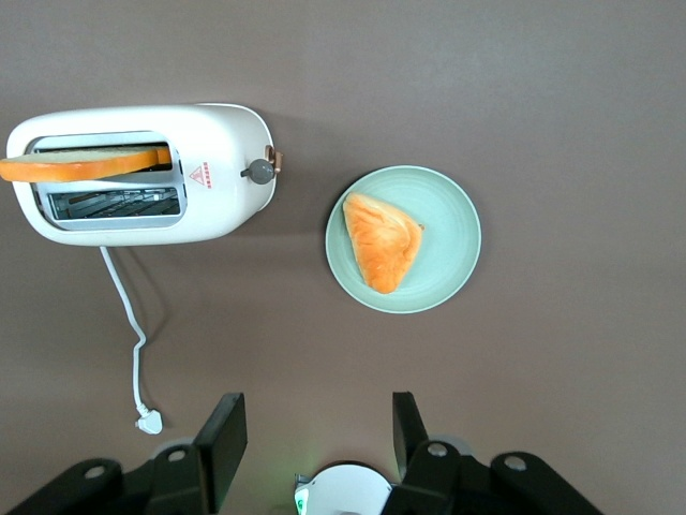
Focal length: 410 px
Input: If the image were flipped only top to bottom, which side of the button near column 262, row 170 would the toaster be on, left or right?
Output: left
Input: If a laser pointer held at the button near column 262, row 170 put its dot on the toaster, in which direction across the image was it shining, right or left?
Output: left
